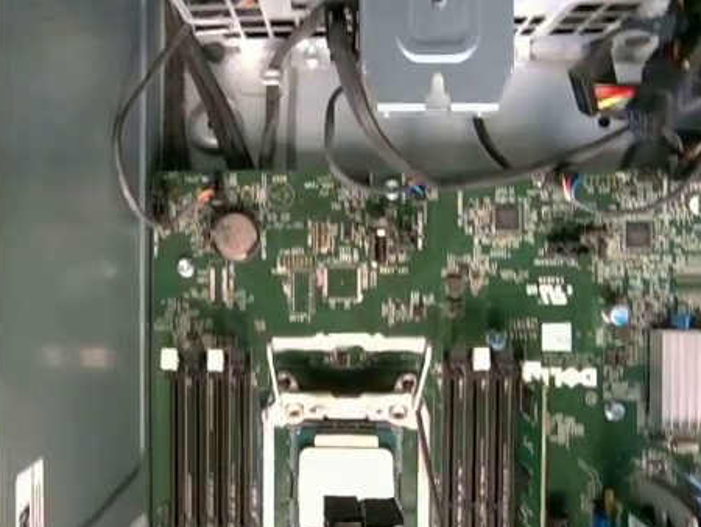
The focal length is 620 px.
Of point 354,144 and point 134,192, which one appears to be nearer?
point 134,192

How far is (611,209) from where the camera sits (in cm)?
28.4

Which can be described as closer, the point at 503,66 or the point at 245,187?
the point at 503,66

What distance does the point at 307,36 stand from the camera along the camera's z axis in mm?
269

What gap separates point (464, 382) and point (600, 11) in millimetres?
168

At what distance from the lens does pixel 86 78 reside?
21.1cm

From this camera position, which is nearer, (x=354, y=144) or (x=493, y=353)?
(x=493, y=353)

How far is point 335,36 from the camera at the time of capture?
212 mm

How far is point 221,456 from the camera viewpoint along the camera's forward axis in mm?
279

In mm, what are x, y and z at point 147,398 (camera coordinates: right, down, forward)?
(-94, 62, 278)

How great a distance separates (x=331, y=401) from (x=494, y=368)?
0.073 meters

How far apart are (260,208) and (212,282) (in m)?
0.041

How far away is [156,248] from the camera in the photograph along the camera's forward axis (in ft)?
0.920

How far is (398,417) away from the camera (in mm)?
278

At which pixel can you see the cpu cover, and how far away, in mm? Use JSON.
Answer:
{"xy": [349, 339], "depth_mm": 283}

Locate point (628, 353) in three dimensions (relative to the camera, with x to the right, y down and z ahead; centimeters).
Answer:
(12.4, 4.0, 28.4)

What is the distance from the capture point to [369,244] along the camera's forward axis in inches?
11.08

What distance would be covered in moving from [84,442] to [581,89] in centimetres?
22.7
